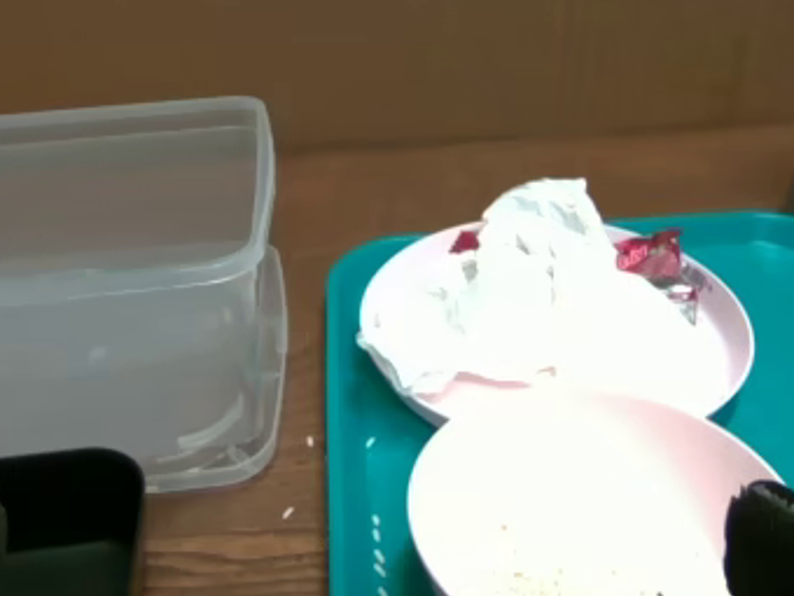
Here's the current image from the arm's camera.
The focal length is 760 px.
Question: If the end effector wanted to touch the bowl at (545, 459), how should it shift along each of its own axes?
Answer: 6.6 centimeters to the right, then 12.5 centimeters down, then 14.9 centimeters forward.

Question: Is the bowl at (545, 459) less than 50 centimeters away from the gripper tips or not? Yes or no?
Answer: Yes.

